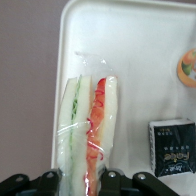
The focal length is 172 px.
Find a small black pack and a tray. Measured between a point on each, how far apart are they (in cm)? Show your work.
Small black pack: at (173, 146), depth ~ 21.1 cm
Tray: at (86, 20), depth ~ 21.7 cm
Difference across the image ~ 19.2 cm
Depth difference = 21.7 - 21.1 = 0.6 cm
Distance = sqrt(difference across the image**2 + depth difference**2) = sqrt(19.2**2 + 0.6**2) = 19.2 cm
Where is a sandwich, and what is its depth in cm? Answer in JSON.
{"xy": [87, 141], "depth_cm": 13.2}
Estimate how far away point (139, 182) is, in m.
0.101
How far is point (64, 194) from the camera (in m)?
0.113
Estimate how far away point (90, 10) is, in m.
0.215
